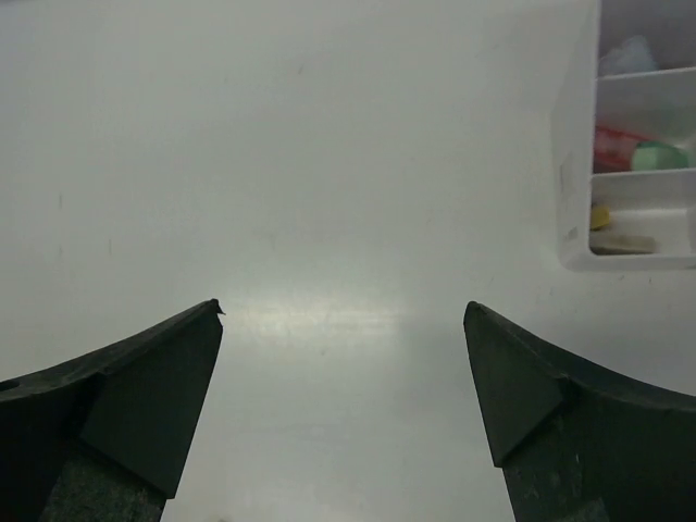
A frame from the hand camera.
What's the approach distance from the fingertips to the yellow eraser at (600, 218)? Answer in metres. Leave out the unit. 0.154
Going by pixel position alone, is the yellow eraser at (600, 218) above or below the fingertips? above
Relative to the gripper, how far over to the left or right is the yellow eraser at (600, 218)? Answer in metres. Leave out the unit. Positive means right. 0.192
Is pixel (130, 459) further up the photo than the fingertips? no
